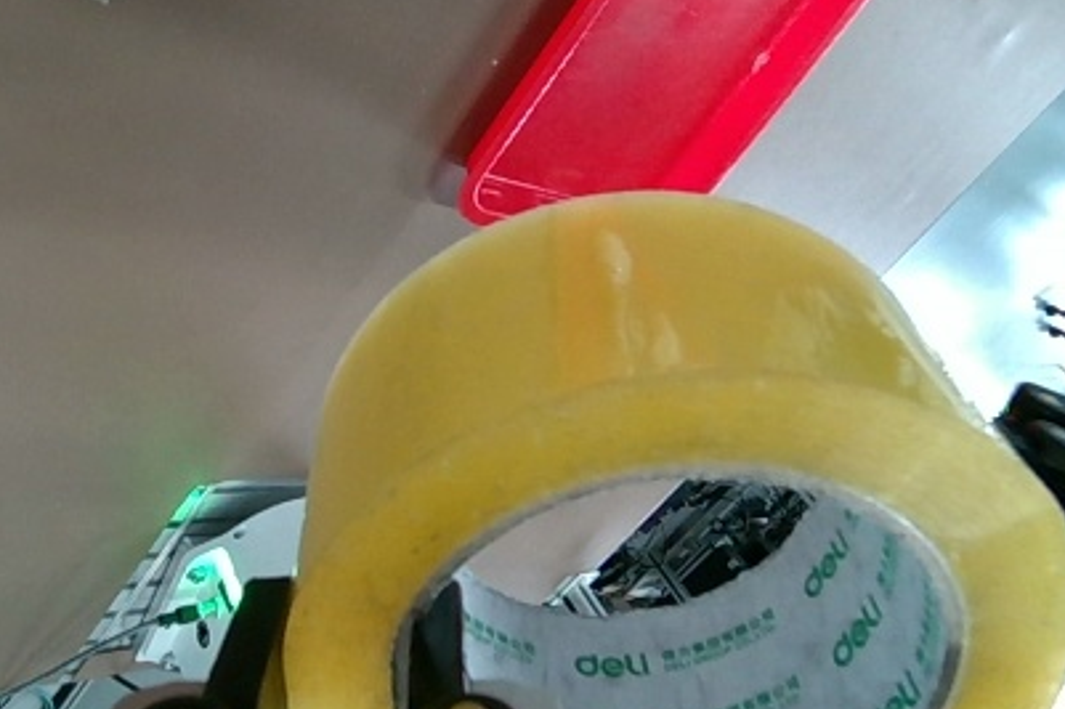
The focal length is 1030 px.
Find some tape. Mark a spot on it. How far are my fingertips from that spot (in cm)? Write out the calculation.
Where the fingertips would meet: at (352, 637), depth ≈ 16.4 cm
Tape: at (606, 341), depth ≈ 12.0 cm
Forward = object depth - fingertip depth = 12.0 - 16.4 = -4.4 cm
Right of the fingertips ≈ 3.2 cm
Down from the fingertips ≈ -5.1 cm
Total distance = √(forward² + right² + down²) = √((-4.4)² + 3.2² + (-5.1)²) = 7.5 cm
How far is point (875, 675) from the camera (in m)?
0.159
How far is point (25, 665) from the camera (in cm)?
88.7
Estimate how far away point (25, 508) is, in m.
0.739
